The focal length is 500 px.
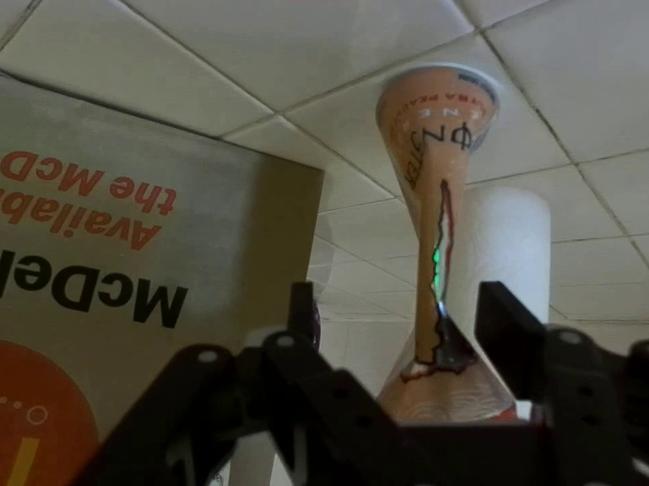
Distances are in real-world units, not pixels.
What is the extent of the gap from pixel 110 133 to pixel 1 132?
0.054 m

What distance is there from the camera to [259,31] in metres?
0.208

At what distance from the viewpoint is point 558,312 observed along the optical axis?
0.561 meters

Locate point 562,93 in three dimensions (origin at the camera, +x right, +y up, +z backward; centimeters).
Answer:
(10.3, 6.5, -21.9)

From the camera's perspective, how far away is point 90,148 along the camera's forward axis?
26.9 centimetres

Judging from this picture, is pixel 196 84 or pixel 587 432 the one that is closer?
pixel 587 432

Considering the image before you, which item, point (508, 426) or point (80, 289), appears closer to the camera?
point (508, 426)

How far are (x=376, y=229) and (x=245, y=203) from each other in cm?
14.6

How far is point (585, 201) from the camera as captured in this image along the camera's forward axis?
0.309 meters

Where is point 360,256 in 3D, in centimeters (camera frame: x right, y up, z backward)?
(3.5, -1.4, -48.8)

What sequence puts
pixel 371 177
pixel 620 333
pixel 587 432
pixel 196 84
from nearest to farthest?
pixel 587 432 < pixel 196 84 < pixel 371 177 < pixel 620 333

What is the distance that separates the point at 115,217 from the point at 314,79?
130mm

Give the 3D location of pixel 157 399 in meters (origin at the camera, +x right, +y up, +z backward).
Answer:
(-0.034, -0.032, -0.099)

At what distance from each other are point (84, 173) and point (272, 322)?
0.131 metres

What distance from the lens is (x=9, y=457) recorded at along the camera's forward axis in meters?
0.237

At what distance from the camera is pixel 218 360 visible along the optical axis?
11.3 cm

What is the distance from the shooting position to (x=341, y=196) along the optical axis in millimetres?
356

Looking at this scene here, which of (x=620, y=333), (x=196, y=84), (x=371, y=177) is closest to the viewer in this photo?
(x=196, y=84)

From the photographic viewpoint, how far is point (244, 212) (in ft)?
0.958

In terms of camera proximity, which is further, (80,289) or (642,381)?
(80,289)

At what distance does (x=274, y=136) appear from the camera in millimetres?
287

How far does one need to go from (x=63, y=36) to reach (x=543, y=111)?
0.226 m

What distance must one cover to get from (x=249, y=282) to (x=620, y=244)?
26.7cm
